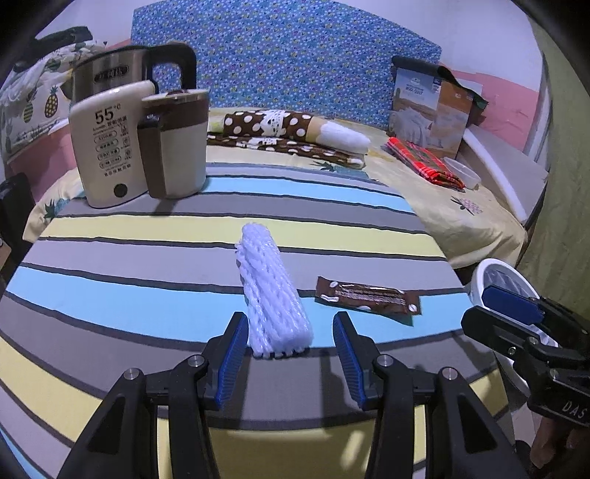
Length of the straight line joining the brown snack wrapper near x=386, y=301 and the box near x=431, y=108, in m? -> About 1.174m, straight-line.
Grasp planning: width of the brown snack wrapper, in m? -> Something like 0.022m.
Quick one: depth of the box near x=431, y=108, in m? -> Around 0.791m.
